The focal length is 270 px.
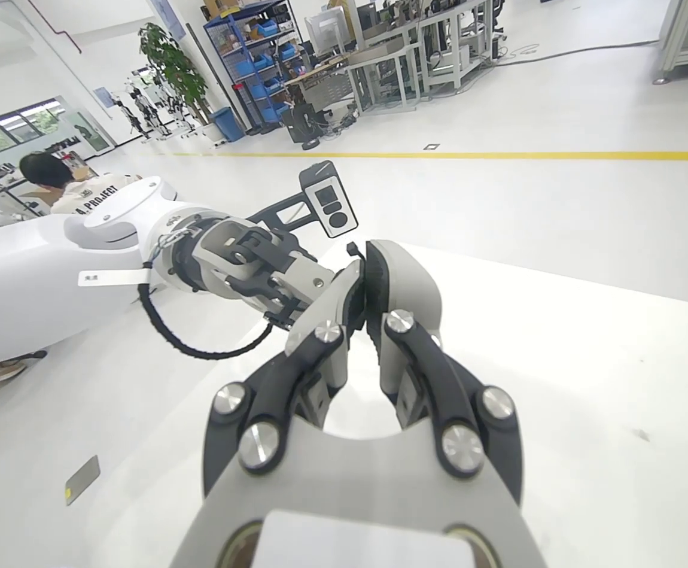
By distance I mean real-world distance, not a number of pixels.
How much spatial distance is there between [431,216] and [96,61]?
6625 mm

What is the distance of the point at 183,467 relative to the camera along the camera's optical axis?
1.295ft

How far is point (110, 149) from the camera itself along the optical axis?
525.3cm

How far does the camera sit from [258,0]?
3.461 meters

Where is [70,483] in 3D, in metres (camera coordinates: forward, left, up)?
(1.339, 1.177, -0.853)

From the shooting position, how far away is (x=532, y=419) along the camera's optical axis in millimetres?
286

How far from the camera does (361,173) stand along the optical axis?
2421 millimetres

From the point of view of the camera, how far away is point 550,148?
1673 millimetres

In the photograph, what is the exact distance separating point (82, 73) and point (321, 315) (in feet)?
24.034

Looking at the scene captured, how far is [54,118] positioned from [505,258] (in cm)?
730.5

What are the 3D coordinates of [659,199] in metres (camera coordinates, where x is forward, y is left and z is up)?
(1.135, -1.521, 0.406)

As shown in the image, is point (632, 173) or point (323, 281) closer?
point (323, 281)

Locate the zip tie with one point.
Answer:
(352,249)

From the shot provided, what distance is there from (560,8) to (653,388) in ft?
22.359

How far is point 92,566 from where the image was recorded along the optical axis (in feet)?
1.164

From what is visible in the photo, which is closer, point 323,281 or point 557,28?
point 323,281

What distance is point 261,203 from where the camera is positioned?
267.7cm

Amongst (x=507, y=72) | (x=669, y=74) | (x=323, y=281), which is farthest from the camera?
(x=507, y=72)
